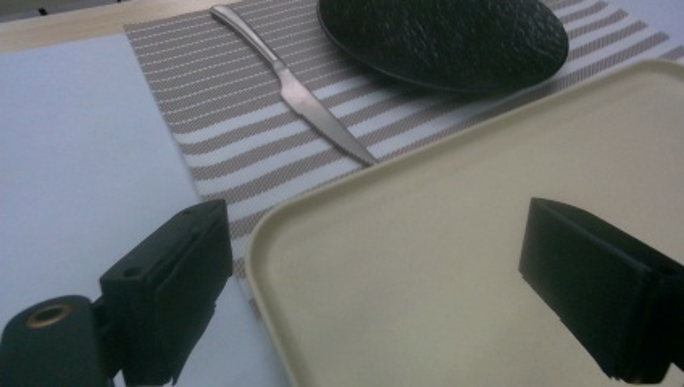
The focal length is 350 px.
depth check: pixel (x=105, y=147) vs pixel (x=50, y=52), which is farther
Pixel (x=50, y=52)
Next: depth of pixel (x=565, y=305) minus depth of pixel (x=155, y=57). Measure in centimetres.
-19.6cm
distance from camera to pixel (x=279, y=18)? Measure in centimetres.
32.1cm
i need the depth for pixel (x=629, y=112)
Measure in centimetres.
28.6cm
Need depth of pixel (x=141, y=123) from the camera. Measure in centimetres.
23.3cm
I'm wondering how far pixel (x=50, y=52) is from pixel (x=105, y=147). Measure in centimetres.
12.6cm
